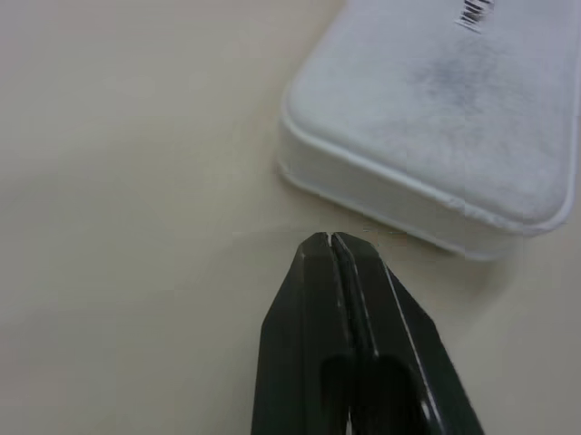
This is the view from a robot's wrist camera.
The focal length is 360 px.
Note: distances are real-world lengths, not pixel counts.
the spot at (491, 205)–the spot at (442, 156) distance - 1.7 cm.
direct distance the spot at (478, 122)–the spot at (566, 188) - 2.7 cm.
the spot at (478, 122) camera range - 9.7 cm.
